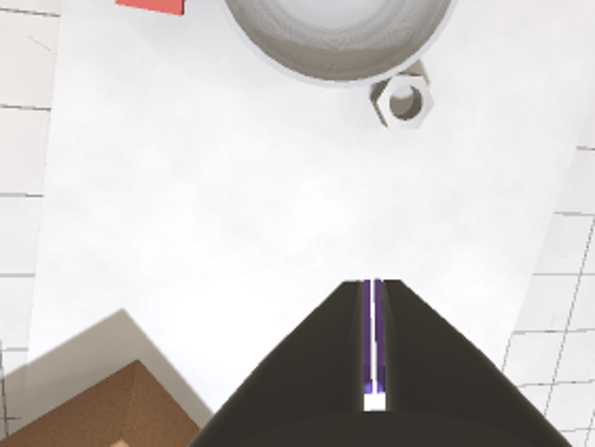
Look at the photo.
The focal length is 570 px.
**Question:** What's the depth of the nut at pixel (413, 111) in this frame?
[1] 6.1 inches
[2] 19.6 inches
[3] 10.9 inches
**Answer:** [3] 10.9 inches

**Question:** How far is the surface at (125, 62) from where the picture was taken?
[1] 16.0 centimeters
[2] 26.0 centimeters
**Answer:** [2] 26.0 centimeters

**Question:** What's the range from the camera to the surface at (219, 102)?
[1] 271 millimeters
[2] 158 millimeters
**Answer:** [1] 271 millimeters

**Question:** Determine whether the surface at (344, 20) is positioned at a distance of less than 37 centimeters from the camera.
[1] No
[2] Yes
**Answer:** [2] Yes

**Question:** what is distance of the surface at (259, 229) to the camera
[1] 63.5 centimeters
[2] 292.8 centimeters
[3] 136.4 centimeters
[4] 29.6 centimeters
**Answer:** [4] 29.6 centimeters

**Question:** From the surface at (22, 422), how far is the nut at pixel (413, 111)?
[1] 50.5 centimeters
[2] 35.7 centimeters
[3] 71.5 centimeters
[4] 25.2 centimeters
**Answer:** [4] 25.2 centimeters

